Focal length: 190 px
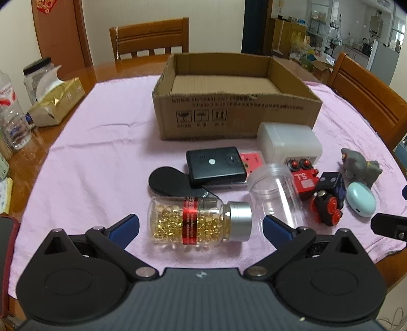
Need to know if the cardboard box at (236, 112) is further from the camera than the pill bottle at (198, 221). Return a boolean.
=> True
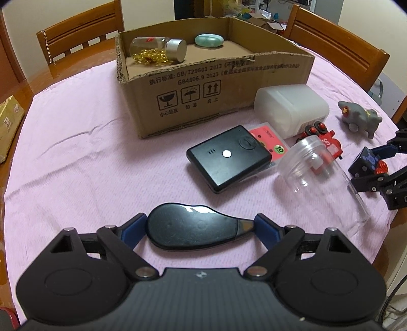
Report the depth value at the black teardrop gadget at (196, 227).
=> 0.14 meters.
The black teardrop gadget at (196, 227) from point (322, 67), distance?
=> 0.46 meters.
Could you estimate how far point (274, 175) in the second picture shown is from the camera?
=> 0.18 meters.
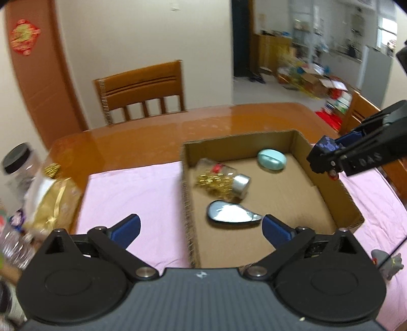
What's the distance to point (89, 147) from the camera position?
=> 0.50 meters.
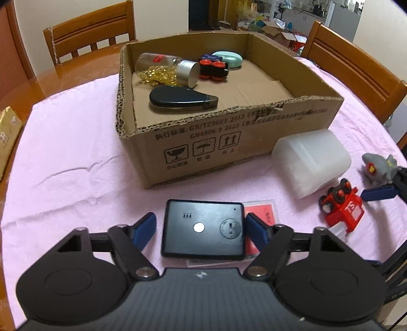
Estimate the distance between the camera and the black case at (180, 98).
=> 0.22 meters.
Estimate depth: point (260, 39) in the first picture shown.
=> 3.11 meters.
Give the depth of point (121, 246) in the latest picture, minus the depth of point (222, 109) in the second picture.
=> -0.14 meters.
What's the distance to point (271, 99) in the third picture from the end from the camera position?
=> 0.19 meters.
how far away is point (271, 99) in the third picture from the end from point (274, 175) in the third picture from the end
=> 0.08 meters.
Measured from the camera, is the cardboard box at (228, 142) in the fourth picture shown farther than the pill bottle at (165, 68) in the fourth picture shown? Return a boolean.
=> False
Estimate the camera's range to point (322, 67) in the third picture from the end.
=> 0.34 meters.
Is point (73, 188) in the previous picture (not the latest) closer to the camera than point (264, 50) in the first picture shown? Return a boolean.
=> True
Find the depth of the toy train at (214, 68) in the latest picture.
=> 0.26 meters.
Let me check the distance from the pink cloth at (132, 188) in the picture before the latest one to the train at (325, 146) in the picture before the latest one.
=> 0.35 meters.
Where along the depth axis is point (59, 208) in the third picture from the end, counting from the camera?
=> 0.15 meters.
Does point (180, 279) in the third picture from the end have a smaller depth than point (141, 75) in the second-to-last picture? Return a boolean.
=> True
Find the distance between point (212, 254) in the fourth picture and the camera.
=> 0.13 meters.
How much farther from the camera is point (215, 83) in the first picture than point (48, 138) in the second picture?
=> 0.18 meters.
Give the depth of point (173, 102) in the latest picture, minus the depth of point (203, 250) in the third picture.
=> -0.04 meters.
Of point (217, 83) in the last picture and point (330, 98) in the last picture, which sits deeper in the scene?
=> Point (217, 83) in the last picture.
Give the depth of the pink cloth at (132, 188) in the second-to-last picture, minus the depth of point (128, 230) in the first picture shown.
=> 0.25 meters.
